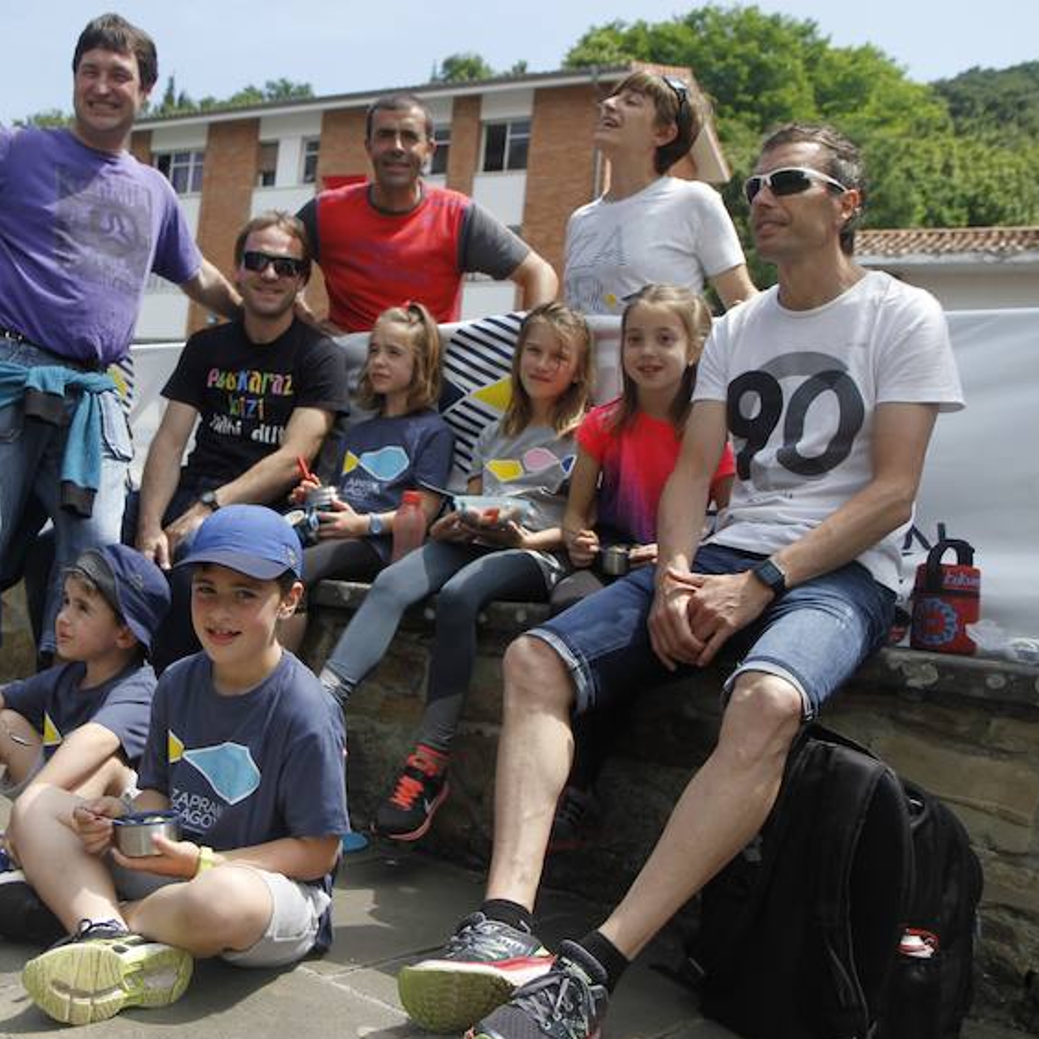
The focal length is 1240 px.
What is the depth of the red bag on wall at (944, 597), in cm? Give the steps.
Opposite edges: (947, 537), (941, 653)
Real size ≈ 28.9 cm
Size in pixels = √((947 − 941)² + (653 − 537)²) = 116 px
Distance from the camera = focal length × real size ÷ size in pixels = 1240 × 28.9 ÷ 116 = 308.9 cm
